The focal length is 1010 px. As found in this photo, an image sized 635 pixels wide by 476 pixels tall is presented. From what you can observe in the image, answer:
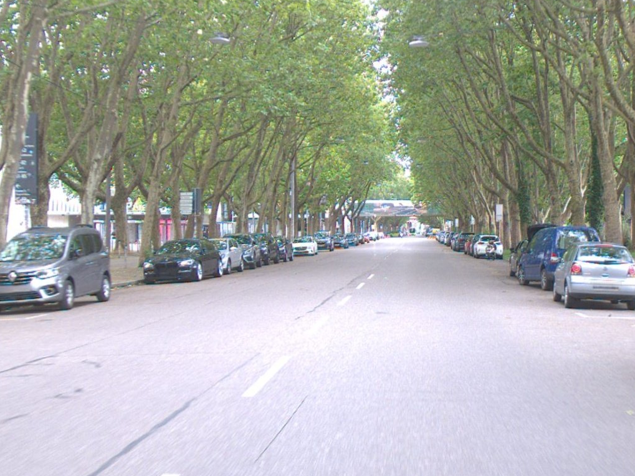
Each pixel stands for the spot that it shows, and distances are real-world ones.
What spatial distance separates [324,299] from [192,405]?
15.0m

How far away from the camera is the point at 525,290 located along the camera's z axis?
94.3ft

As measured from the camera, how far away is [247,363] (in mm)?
11992

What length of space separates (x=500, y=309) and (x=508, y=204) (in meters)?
57.4

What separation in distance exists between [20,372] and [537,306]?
44.6 ft

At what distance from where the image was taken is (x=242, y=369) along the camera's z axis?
37.6ft

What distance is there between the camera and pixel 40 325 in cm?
1931

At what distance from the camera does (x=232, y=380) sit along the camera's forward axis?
10.6 m

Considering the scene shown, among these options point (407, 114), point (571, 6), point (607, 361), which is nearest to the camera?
point (607, 361)

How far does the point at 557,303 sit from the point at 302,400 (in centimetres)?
1531

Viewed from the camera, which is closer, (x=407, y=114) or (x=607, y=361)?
(x=607, y=361)

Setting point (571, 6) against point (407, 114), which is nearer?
point (571, 6)

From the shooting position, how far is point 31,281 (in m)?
22.6

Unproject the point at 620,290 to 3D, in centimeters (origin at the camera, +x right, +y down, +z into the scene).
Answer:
(667, 110, 2166)

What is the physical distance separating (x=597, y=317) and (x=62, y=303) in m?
11.6

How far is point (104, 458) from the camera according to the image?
7.06 metres

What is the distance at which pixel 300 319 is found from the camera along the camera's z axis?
18390 mm

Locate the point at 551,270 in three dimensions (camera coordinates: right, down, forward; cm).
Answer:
(683, 90, 2896)

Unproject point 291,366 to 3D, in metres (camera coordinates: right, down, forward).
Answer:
(-0.28, 1.41, 11.75)

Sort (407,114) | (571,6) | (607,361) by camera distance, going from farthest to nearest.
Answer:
(407,114), (571,6), (607,361)

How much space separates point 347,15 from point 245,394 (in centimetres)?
4399

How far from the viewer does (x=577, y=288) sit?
2192 centimetres
